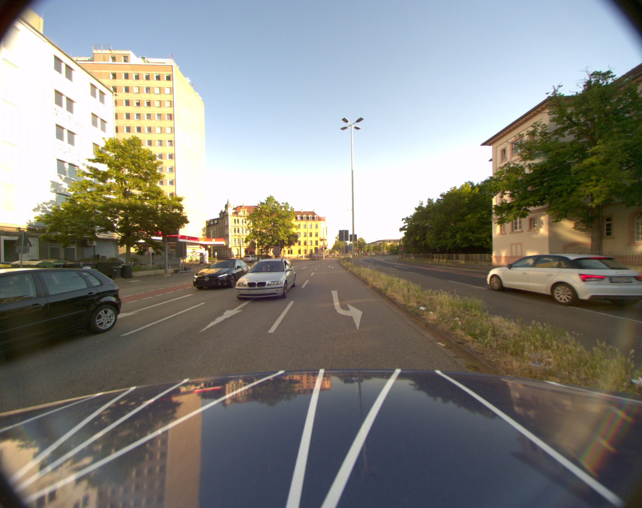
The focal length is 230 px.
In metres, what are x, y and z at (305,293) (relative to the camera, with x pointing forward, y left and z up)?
(9.65, 0.71, -1.57)

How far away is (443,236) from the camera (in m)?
31.1

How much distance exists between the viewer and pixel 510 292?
26.3 ft

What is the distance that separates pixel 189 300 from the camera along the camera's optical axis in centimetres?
892

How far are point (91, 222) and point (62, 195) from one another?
756 centimetres

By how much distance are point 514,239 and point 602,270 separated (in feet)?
61.2

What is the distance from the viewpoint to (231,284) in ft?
36.2

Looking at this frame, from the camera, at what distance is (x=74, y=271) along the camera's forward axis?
530 inches

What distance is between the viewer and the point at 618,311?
5146mm

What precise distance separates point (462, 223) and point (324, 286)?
80.2ft

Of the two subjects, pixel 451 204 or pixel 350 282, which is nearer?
pixel 350 282

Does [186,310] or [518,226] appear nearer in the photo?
[186,310]

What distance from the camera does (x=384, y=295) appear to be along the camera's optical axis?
7967mm

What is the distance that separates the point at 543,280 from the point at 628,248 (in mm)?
17024

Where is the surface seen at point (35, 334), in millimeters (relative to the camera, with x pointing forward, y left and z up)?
(3623, 4607, -1251)

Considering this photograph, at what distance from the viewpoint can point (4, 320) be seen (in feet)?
10.9

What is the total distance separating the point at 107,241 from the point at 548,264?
32.2 m

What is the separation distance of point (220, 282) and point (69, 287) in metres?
5.92

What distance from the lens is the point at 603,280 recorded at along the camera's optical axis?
17.5ft

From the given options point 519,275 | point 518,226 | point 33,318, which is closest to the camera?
point 33,318

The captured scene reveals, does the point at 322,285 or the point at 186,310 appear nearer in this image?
the point at 186,310

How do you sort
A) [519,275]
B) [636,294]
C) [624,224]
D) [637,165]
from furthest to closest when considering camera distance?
[624,224]
[637,165]
[519,275]
[636,294]

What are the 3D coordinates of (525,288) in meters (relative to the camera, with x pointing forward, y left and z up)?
(7.33, -6.62, -1.04)
